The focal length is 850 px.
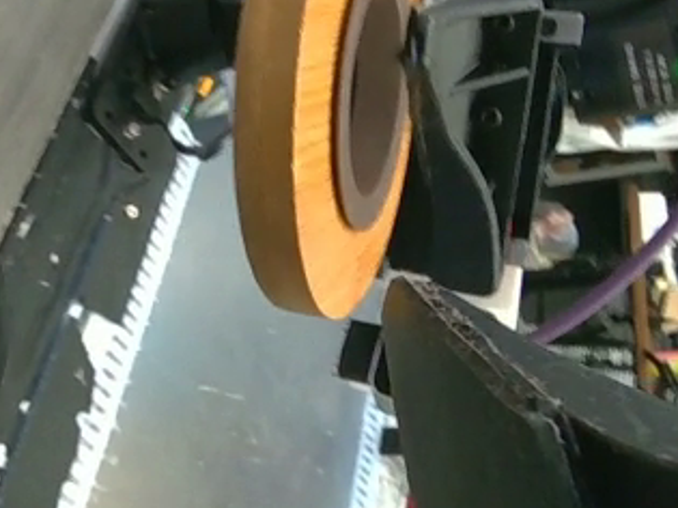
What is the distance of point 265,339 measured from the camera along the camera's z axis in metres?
0.692

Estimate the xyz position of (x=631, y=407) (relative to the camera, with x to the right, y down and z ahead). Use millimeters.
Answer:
(29, 15, 91)

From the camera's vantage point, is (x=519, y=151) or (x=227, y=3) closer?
(x=519, y=151)

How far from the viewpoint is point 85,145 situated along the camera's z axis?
1.672ft

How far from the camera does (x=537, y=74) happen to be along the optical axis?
0.940ft

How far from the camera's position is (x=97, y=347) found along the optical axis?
503mm

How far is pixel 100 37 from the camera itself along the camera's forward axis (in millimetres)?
534

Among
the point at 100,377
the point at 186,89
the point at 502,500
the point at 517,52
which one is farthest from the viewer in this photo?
the point at 186,89

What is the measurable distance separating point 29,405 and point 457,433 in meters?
0.384

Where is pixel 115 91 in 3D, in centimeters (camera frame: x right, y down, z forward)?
(-14.5, -10.5, 53.1)

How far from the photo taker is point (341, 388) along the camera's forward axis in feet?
2.653

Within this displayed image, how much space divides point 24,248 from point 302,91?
1.178 feet

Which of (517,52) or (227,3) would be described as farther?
(227,3)

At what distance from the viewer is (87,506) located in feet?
1.583

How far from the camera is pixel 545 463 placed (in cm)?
9.0

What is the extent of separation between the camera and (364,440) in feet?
2.762

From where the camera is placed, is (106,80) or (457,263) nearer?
(457,263)

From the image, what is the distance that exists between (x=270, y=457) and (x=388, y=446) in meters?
0.216

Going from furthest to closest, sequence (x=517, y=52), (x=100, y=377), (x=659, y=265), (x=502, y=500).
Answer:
(x=659, y=265)
(x=100, y=377)
(x=517, y=52)
(x=502, y=500)

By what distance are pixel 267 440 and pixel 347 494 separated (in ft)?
0.495

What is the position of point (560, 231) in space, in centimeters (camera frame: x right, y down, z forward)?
(86.1, -9.7, 350.1)

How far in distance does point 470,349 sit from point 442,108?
131 mm
